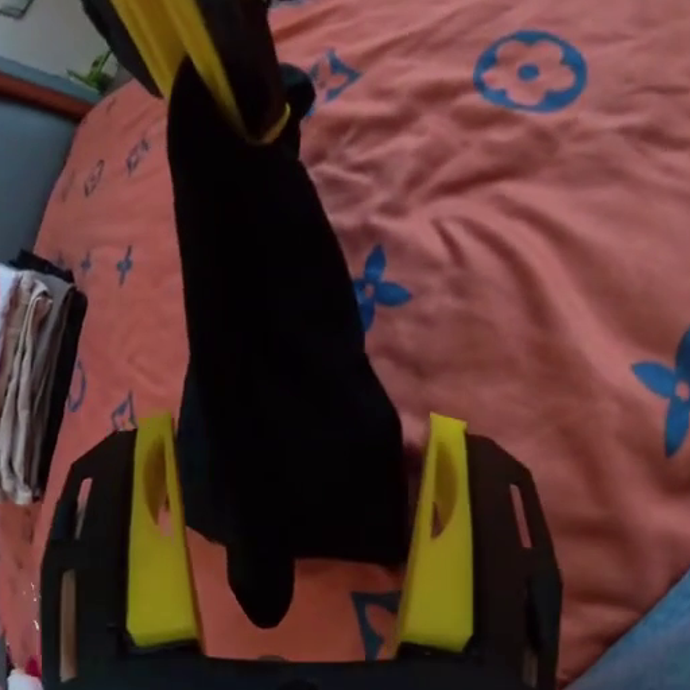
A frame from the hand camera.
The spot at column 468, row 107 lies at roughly 21.7 cm from the camera.
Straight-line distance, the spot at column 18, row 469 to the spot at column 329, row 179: 60.7 cm.
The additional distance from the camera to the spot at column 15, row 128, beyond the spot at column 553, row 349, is 47.2 cm.
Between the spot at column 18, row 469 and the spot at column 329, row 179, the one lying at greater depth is the spot at column 18, row 469.
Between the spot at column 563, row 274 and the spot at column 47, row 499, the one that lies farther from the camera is the spot at column 47, row 499.
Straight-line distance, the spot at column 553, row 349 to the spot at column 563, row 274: 3.8 cm.
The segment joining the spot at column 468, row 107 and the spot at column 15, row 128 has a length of 106.3 cm.
